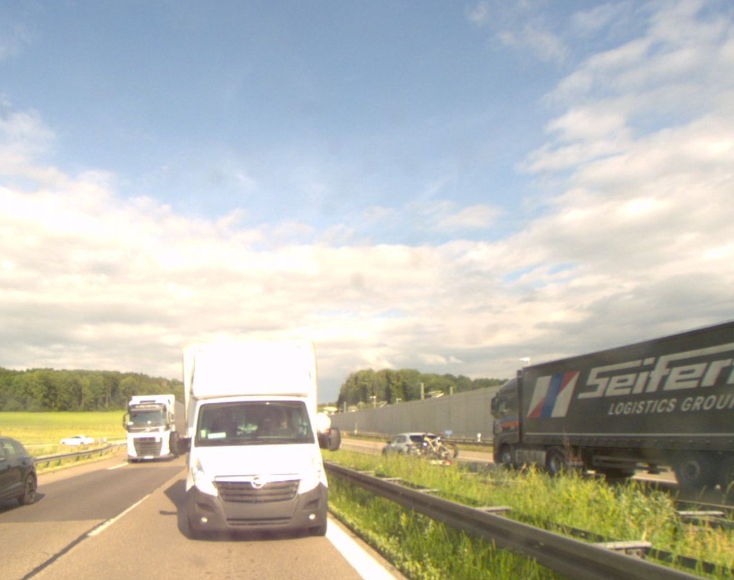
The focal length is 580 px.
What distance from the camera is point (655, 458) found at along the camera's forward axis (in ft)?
55.4

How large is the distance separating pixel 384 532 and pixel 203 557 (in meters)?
2.53

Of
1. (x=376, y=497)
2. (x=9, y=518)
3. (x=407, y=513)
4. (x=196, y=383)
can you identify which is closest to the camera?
(x=407, y=513)

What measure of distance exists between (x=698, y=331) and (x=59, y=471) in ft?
80.6

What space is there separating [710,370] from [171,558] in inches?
516

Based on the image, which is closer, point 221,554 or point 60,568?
point 60,568

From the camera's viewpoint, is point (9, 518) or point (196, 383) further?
point (9, 518)

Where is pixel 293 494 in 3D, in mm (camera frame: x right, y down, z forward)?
(-1010, 2731, 7638)

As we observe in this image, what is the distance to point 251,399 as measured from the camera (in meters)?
8.68

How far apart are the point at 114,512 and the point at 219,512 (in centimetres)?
545

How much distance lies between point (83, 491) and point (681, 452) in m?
15.7

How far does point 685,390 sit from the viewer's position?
15887mm

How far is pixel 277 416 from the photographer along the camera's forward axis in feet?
32.8

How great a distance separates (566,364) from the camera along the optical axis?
68.3 feet

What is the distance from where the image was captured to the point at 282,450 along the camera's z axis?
8.25 m

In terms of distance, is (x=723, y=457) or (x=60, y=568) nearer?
(x=60, y=568)

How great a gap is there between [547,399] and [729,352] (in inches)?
296

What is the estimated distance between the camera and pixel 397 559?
6606 millimetres

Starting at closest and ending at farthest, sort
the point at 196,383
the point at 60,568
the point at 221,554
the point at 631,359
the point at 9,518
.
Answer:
the point at 60,568 < the point at 221,554 < the point at 196,383 < the point at 9,518 < the point at 631,359

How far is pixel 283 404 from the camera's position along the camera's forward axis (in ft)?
30.5

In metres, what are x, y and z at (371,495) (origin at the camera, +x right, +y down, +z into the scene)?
(0.06, 3.47, 9.89)

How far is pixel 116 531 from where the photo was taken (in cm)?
878

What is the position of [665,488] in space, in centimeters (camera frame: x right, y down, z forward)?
(819, 572, 1811)
